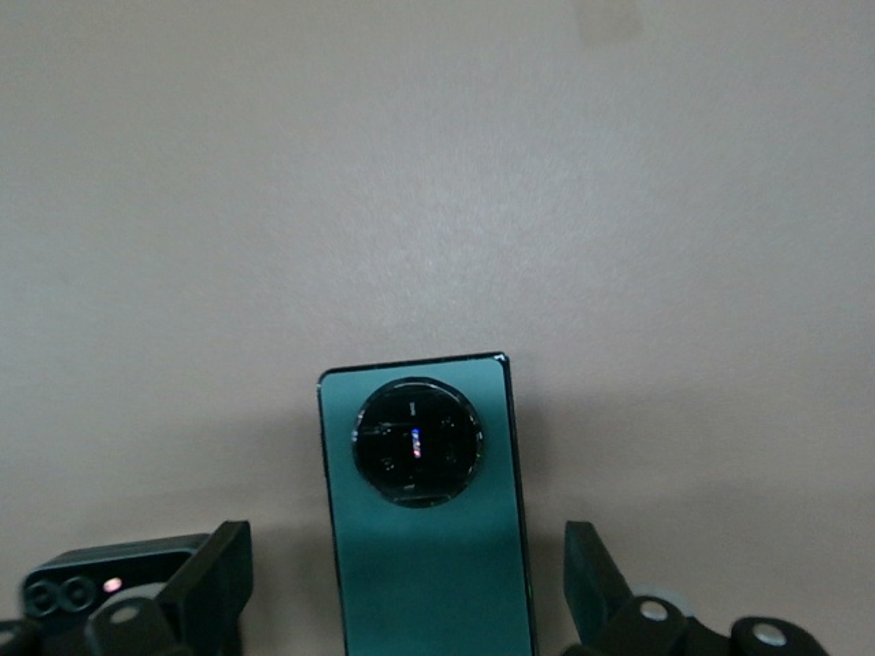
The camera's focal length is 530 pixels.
Query: Is the arm lined up on the phone at [417, 433], give or take 1 cm? Reply YES or NO.
Result: NO
Query: Say the depth of the phone at [417, 433]. Round it.
Result: around 17 cm
